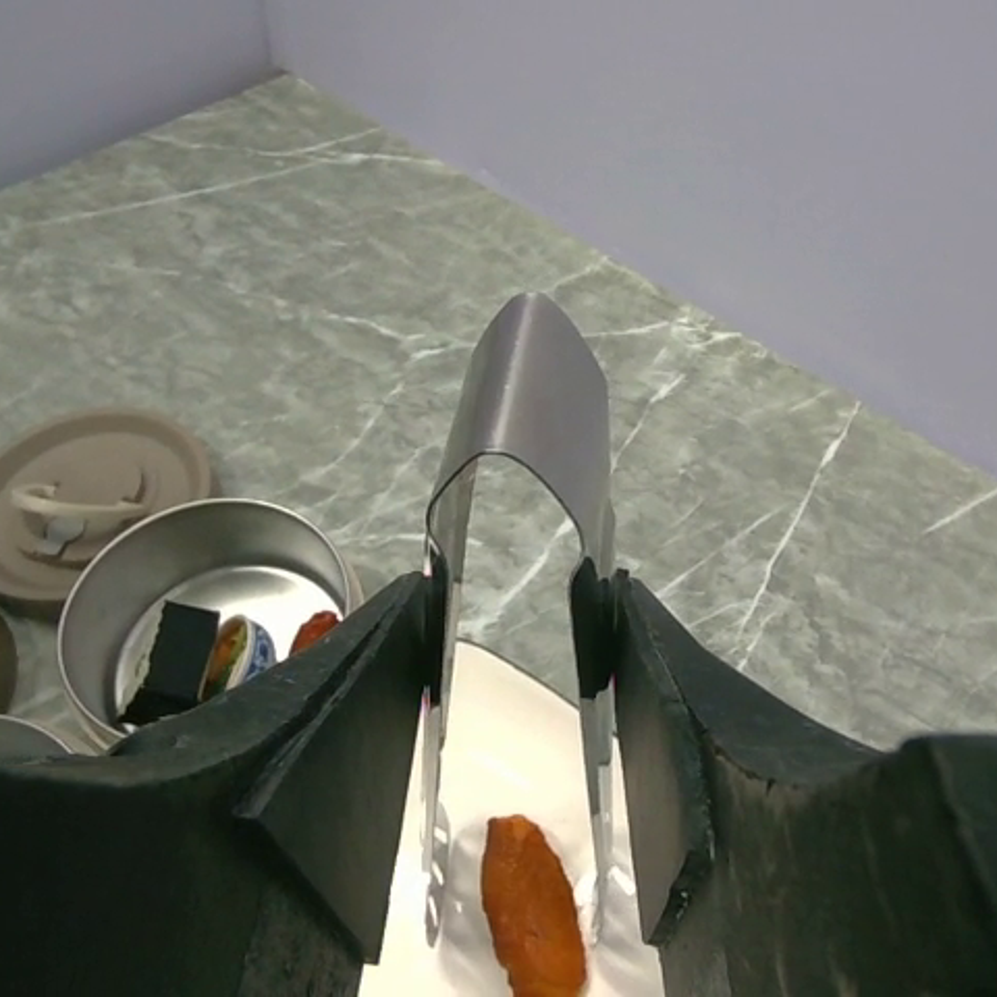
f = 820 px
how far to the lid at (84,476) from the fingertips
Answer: ~333 mm
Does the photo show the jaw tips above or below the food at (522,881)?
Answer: above
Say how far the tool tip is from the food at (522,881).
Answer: ~186 mm
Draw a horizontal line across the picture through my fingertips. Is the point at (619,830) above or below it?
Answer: below
